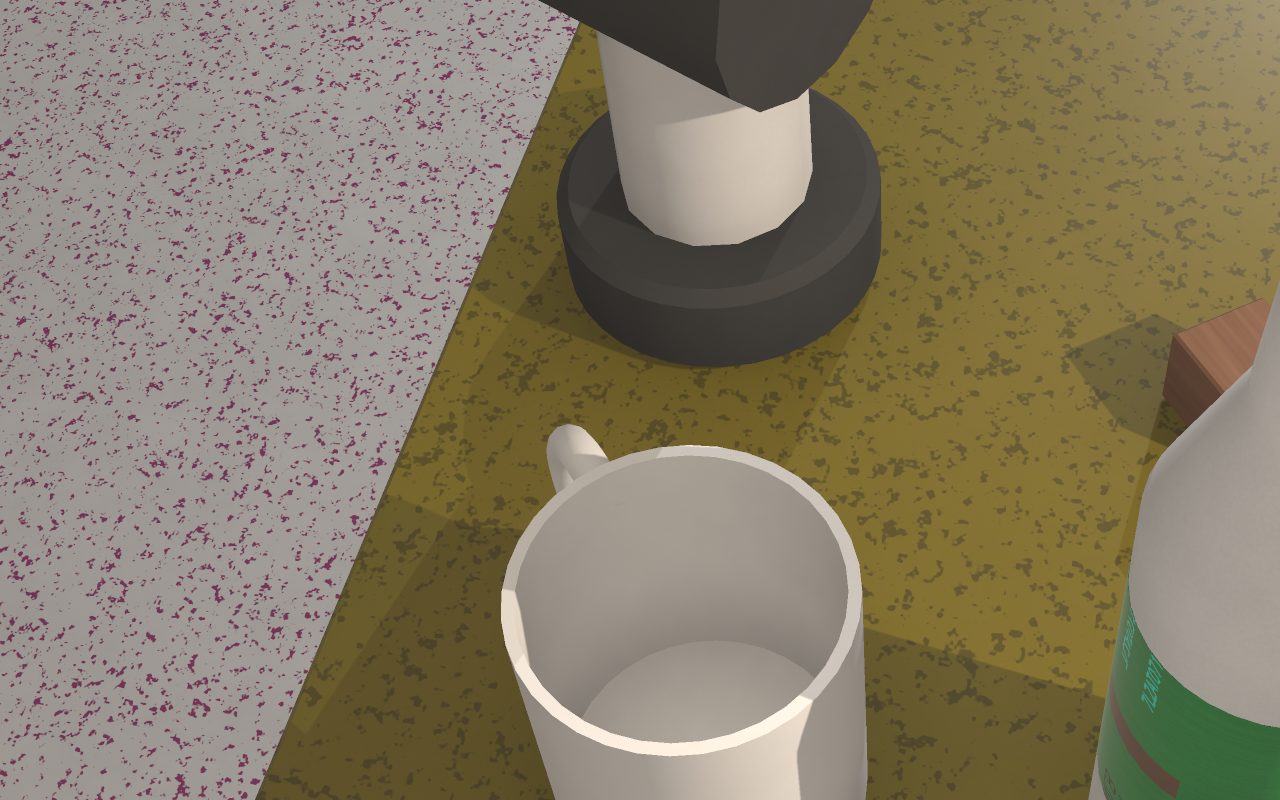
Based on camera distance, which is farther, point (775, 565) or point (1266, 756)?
point (775, 565)

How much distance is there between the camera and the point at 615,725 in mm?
498

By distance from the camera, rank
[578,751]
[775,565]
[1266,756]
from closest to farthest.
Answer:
[1266,756]
[578,751]
[775,565]

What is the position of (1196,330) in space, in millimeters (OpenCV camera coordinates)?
(154, -19, 525)

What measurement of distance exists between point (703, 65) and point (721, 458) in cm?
10.1

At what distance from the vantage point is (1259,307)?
0.53m

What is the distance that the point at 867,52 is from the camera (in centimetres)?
64.8

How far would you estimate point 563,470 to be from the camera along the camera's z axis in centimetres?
48.5

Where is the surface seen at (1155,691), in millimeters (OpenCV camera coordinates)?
(102, 58, 376)

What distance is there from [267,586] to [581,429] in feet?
3.59

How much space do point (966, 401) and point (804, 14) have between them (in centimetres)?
13.2

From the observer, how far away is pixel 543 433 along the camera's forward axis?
1.850ft

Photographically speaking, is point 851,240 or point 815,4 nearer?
point 815,4

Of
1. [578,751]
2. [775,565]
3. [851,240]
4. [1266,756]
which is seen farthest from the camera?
[851,240]

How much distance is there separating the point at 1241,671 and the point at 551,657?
17.7 centimetres

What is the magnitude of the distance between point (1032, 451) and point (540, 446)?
143mm

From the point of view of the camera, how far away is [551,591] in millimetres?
453

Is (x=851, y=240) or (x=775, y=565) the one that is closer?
(x=775, y=565)

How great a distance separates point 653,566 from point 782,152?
0.13m

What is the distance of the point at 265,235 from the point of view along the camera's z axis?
175.5 centimetres

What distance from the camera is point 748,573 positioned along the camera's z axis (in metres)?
0.48

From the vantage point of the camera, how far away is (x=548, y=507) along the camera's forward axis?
438mm

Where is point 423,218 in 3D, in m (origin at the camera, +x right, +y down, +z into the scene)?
(-0.199, -0.167, 1.747)
